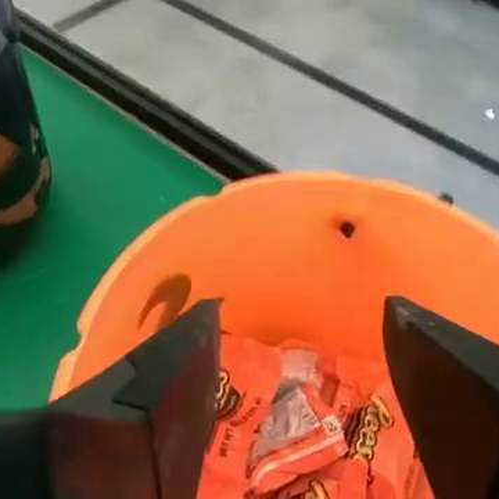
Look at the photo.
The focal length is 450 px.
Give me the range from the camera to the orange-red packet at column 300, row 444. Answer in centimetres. 21.9 cm
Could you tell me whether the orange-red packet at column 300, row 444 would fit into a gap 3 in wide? yes
